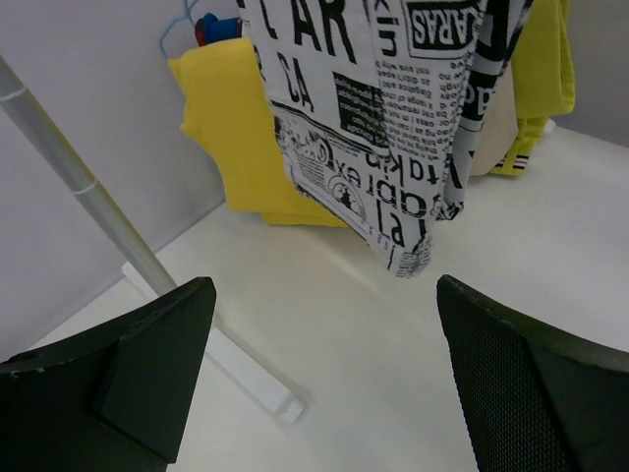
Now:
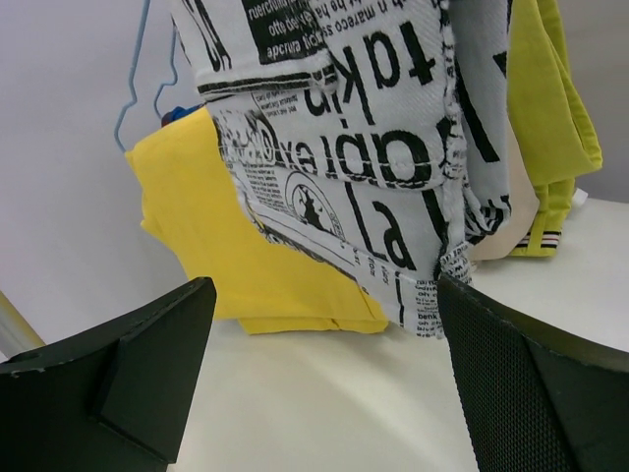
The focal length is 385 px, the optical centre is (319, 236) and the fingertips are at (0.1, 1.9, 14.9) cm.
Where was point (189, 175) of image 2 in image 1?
[237, 94]
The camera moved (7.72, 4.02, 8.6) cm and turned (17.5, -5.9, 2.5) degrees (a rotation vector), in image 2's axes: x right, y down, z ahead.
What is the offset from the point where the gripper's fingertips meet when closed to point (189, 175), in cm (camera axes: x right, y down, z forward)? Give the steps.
Match in image 1: (237, 94)
Lens distortion: small
Without the rotation = (237, 94) rotated by (-17.5, 5.9, -2.5) degrees = (278, 221)
Shift in x = 278 − 189 = 89 px
Pixels from centre = 278 − 319 = -41 px
Depth = (focal length × move right − pixels from centre × move ahead) ÷ shift = (385 × 7.72 − (-41) × 8.6) ÷ 89 = (2972.2 − (-352.6)) ÷ 89 = 3324.8 ÷ 89 = 37.4 cm
Right of the camera = (x − centre x) × depth ÷ focal length = (189 − 319) × 37.4 ÷ 385 = -12.6 cm
Down from the camera = (y − centre y) × depth ÷ focal length = (175 − 236) × 37.4 ÷ 385 = -5.9 cm
Offset = (right, down, depth) − fingertips = (-12.6, -5.9, 37.4) − (0.1, 1.9, 14.9) = (-12.7, -7.8, 22.5) cm
If I closed now, would that point be between the fingertips? no
